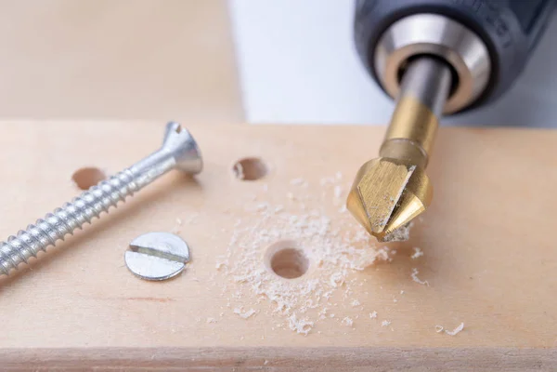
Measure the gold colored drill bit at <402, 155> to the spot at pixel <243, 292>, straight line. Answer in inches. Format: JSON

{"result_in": 1.3}

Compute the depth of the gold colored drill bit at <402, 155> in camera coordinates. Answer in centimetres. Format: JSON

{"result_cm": 13.8}

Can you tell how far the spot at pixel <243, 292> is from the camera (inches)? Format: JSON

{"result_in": 5.3}

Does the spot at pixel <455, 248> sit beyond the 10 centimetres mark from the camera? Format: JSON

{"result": true}

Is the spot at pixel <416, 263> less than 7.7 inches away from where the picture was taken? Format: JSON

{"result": true}

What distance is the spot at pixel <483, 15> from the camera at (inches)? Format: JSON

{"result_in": 6.0}

